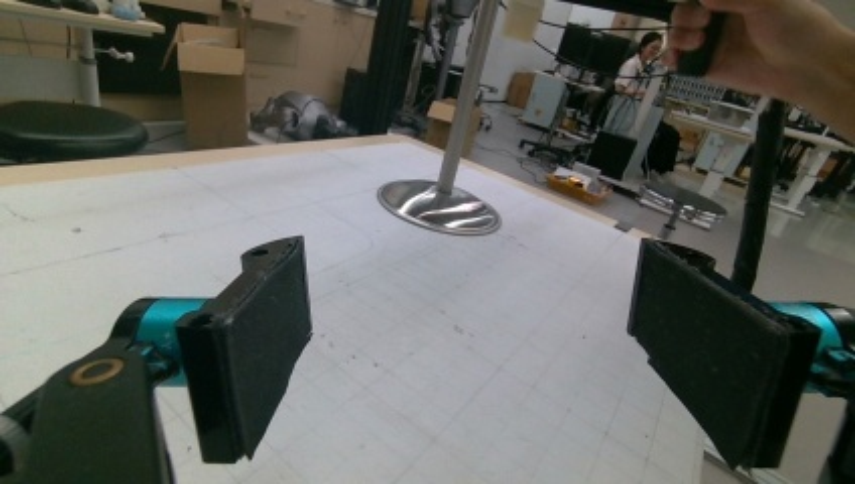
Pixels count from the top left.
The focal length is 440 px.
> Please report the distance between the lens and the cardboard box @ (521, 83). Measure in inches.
Looks like 164.8in.
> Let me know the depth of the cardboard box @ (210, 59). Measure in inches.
The depth is 71.4in.
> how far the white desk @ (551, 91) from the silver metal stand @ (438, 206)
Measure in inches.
139.2in or so.
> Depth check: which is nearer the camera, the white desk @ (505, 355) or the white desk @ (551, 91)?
The white desk @ (505, 355) is closest.
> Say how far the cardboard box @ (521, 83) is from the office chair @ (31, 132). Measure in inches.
Close to 154.5in.
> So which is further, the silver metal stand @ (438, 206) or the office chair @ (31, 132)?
The office chair is the farther one.
